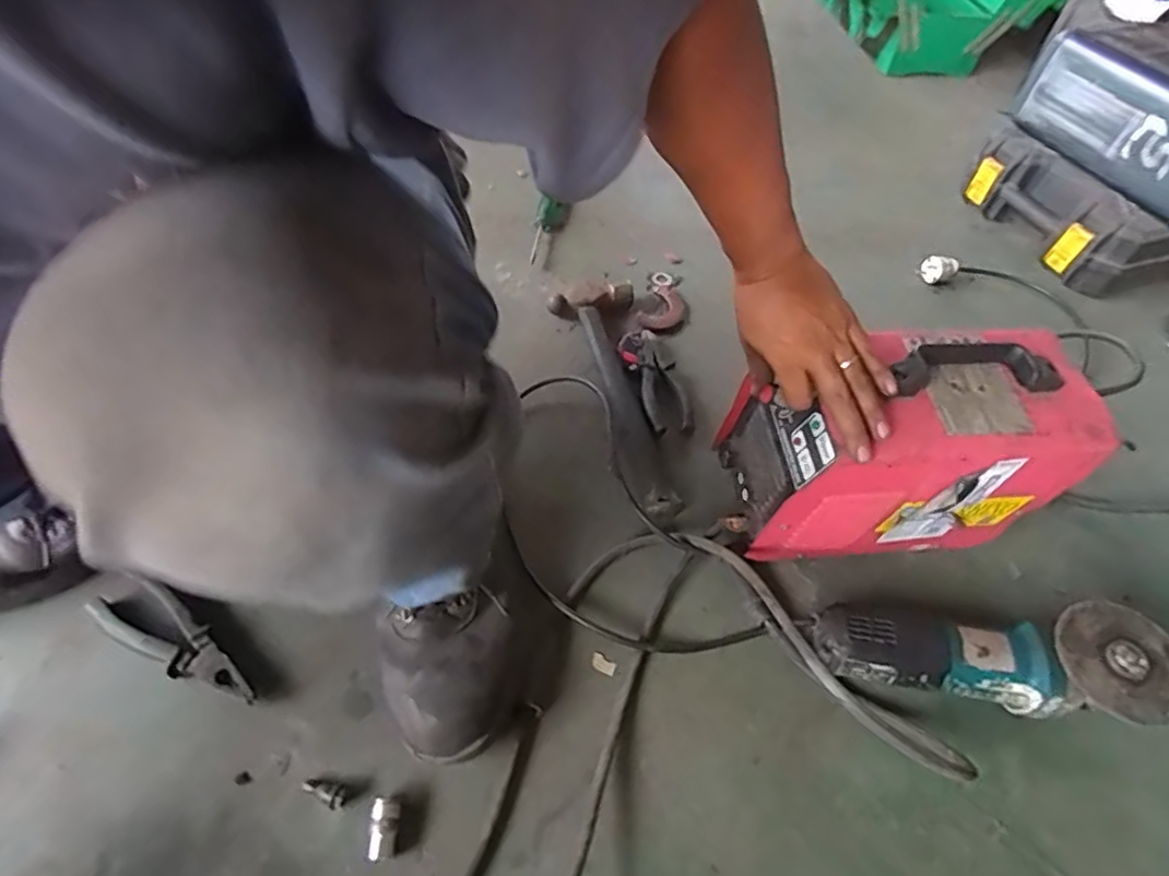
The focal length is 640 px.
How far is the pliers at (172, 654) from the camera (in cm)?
54.1
